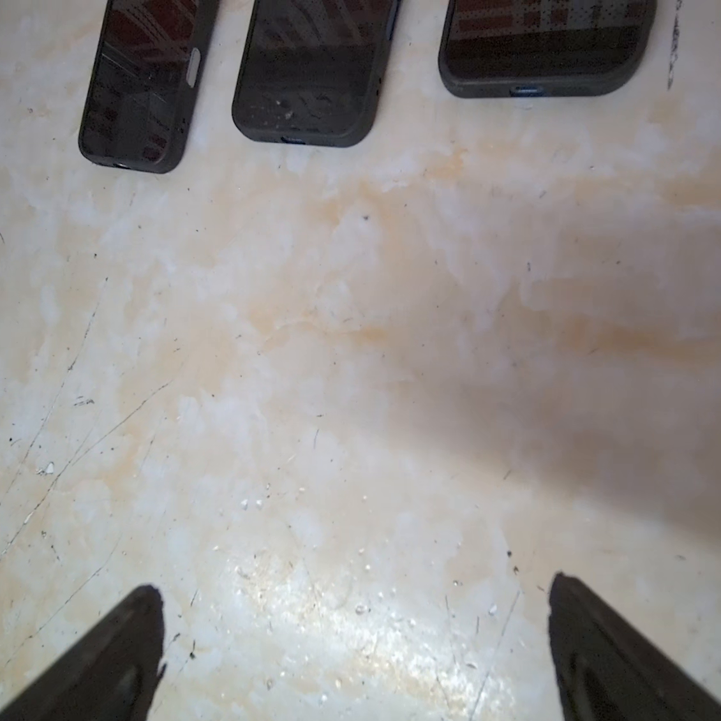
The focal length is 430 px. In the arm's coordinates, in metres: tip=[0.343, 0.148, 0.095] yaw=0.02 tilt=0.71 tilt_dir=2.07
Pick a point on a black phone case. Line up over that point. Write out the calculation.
Black phone case: at (554, 83)
Going straight down, the gripper lands at: (426, 539)
Error right in the image ≈ 0.055 m
Error up in the image ≈ 0.158 m
Image right, in the arm's axes = (cos(yaw), sin(yaw)) = (cos(0.02), sin(0.02)) = (1.000, 0.020)
Image up, in the arm's axes = (-sin(yaw), cos(yaw)) = (-0.020, 1.000)
Move = error right × image right + error up × image up = 0.055 × (1.000, 0.020) + 0.158 × (-0.020, 1.000) = (0.052, 0.159) m
New position = tip + move = (0.343, 0.148) + (0.052, 0.159) = (0.395, 0.307) m
Length of the move = √(0.052² + 0.159²) = 0.167 m
Lined up before the move (within 0.02 m)? 0.167 ≥ 0.02, so no
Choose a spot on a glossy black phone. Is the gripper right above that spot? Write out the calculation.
Glossy black phone: at (154, 33)
Going straight down, the gripper lands at: (426, 539)
Error right in the image ≈ -0.138 m
Error up in the image ≈ 0.243 m
Image right, in the arm's axes = (cos(yaw), sin(yaw)) = (cos(0.02), sin(0.02)) = (1.000, 0.020)
Image up, in the arm's axes = (-sin(yaw), cos(yaw)) = (-0.020, 1.000)
Move = error right × image right + error up × image up = -0.138 × (1.000, 0.020) + 0.243 × (-0.020, 1.000) = (-0.143, 0.240) m
New position = tip + move = (0.343, 0.148) + (-0.143, 0.240) = (0.200, 0.388) m
Length of the move = √((-0.143)² + 0.240²) = 0.279 m
Lined up (within 0.02 m)? 0.279 ≥ 0.02, so no
